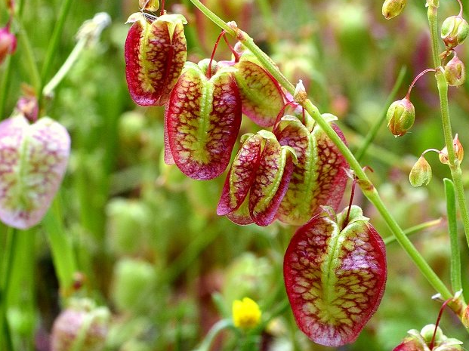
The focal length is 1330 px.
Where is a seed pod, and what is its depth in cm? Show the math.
Location: (334, 276)
Edges: (325, 343), (344, 211)
Size in the image = √((344 − 325)² + (343 − 211)²) = 133 px
Real size ≈ 1.4 cm
Depth = focal length × real size / size in the image = 1330 × 1.4 / 133 = 14.0 cm
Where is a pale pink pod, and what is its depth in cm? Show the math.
Location: (25, 167)
Edges: (13, 226), (40, 118)
Size in the image = √((40 − 13)² + (226 − 118)²) = 111 px
Real size ≈ 1.3 cm
Depth = focal length × real size / size in the image = 1330 × 1.3 / 111 = 15.6 cm
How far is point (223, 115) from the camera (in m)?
0.14
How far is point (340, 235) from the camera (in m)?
0.14
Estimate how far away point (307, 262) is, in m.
0.14
